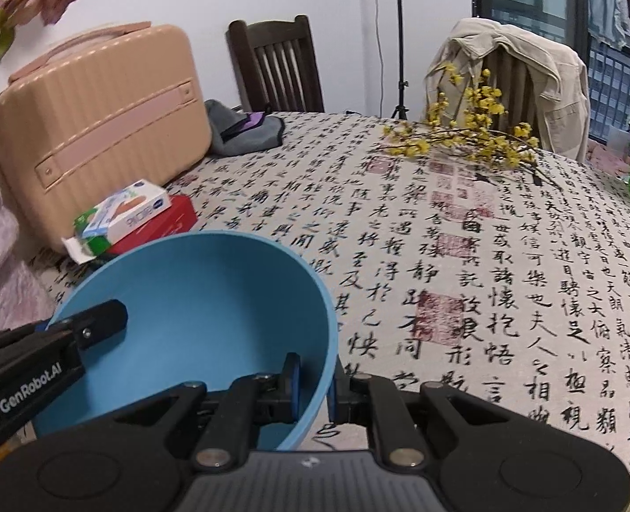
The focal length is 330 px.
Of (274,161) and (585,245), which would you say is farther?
(274,161)

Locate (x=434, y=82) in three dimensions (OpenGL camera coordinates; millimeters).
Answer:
(422, 627, -1005)

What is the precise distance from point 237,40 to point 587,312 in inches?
34.46

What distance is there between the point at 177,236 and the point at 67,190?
25.0cm

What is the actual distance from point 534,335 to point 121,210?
40.7cm

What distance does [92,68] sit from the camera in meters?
0.273

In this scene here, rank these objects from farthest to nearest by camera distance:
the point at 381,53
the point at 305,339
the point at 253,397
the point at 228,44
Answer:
the point at 381,53 > the point at 228,44 > the point at 305,339 > the point at 253,397

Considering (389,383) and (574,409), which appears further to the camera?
(574,409)

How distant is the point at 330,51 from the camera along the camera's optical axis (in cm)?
123.5

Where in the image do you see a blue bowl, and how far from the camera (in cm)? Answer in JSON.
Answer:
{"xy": [204, 317], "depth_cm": 18.3}

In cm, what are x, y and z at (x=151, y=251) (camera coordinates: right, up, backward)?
(-9.2, 0.4, -16.9)

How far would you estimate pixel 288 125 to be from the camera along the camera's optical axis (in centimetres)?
61.6

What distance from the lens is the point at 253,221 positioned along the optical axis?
360 millimetres

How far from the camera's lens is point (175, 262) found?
177 millimetres

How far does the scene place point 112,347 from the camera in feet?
0.502

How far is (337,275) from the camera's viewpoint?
0.942ft

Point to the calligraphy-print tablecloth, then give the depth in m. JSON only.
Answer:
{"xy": [487, 274], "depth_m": 0.274}

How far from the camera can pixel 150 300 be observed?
0.567ft

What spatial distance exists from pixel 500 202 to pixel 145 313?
0.395m
